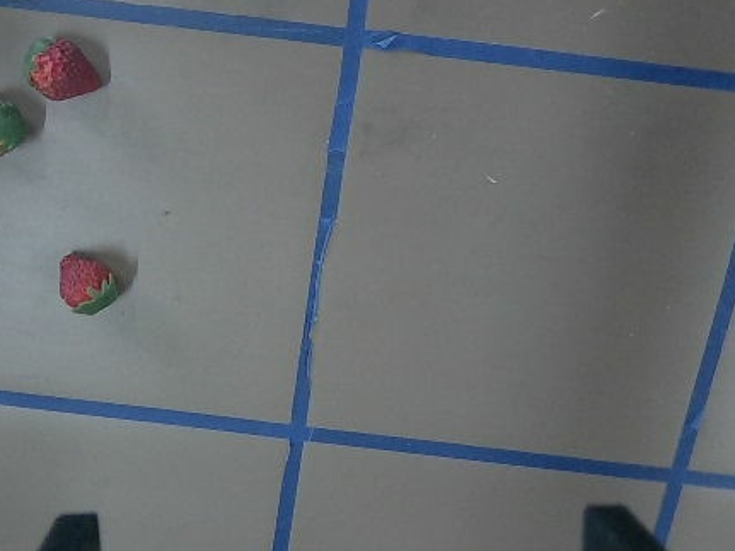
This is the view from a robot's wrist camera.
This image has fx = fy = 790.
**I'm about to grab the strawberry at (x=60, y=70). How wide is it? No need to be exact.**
0.04 m

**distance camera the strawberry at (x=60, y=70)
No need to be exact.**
0.41 m

